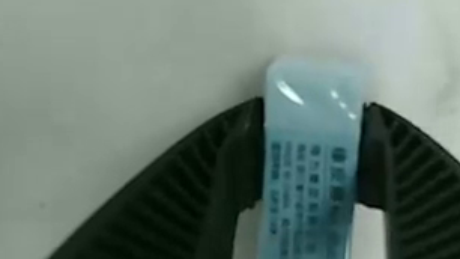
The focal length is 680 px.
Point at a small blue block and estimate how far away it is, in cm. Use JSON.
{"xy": [313, 196], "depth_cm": 13.2}
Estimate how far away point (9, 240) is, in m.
0.155
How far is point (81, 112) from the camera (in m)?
0.150
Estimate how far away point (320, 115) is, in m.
0.130
